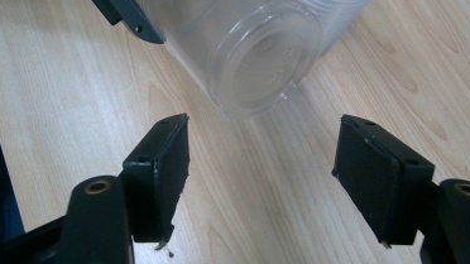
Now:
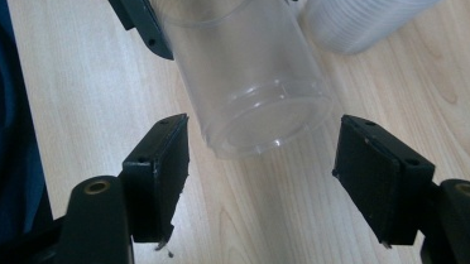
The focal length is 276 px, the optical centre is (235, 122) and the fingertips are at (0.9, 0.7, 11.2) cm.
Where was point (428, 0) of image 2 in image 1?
out of view
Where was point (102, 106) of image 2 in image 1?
[78, 142]
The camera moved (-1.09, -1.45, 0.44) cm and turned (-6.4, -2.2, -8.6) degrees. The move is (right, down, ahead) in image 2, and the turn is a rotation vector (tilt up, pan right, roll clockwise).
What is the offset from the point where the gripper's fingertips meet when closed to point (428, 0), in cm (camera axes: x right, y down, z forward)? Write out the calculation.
Match in image 1: out of view, so can't triangulate
Estimated depth ~ 15.5 cm
Right of the camera ~ 11.0 cm
Down from the camera ~ -6.9 cm
Offset = (right, down, depth) - fingertips = (11.0, -6.9, 15.5) - (0.9, 0.7, 11.2) = (10.1, -7.6, 4.3) cm
Between the fingers? no
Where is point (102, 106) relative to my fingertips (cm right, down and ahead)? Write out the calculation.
Match in image 1: (78, 142)
Lens distortion: small
Without the rotation = (78, 142) rotated by (6.4, 2.2, 8.6) degrees = (92, 89)
Parallax in y = 89 - 106 = -17 px
Pixels from centre = 89 - 122 = -33 px
Depth = (focal length * move down - pixels from centre * move ahead) / parallax = (276 * (-1.45) - (-33) * 0.44) / (-17) = (-400.2 - (-14.52)) / (-17) = -385.68 / (-17) = 22.7 cm
Right of the camera = (x - centre x) * depth / focal length = (102 - 235) * 22.7 / 276 = -10.9 cm
Down from the camera = (y - centre y) * depth / focal length = (106 - 122) * 22.7 / 276 = -1.3 cm
Offset = (right, down, depth) - fingertips = (-10.9, -1.3, 22.7) - (0.9, 0.7, 11.2) = (-11.8, -2.0, 11.5) cm
Between the fingers? no
